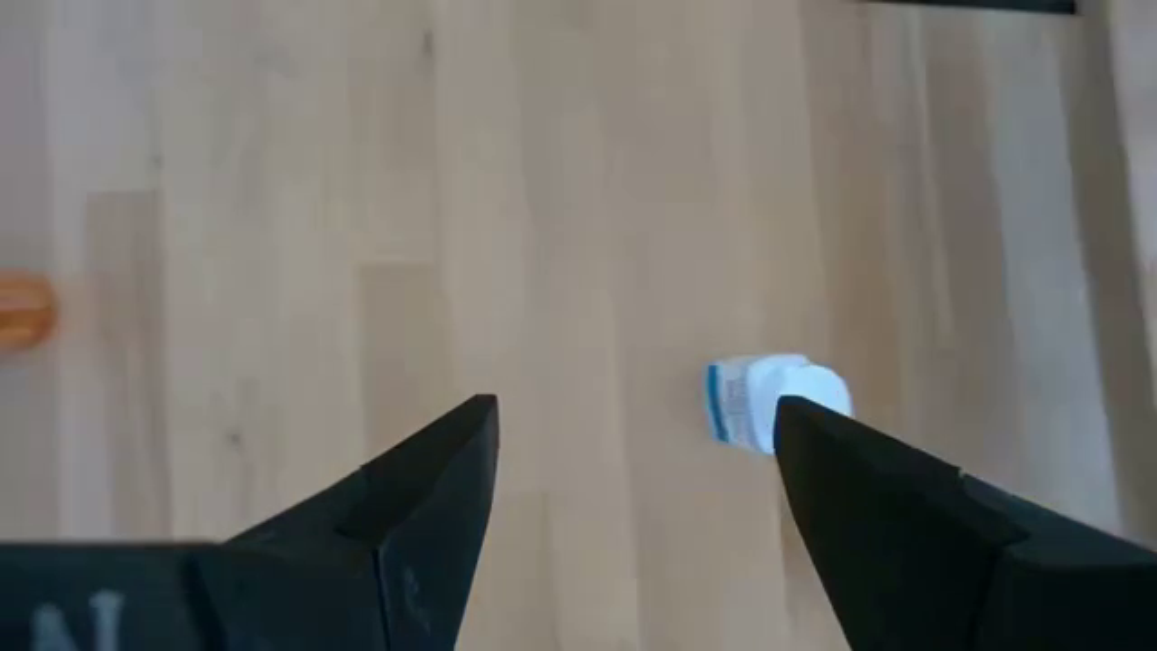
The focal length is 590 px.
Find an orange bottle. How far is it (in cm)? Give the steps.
Location: (26, 290)
Endpoints: (28, 275), (28, 348)
Size in pixels = 348 − 275 = 73 px
Physical size ≈ 3.4 cm
Depth = focal length × physical size ÷ size in pixels = 590 × 3.4 ÷ 73 = 27.5 cm
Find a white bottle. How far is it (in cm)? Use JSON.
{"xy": [749, 380], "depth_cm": 29.2}
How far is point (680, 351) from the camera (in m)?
0.348
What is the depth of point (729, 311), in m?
0.356
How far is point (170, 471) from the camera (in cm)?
29.0
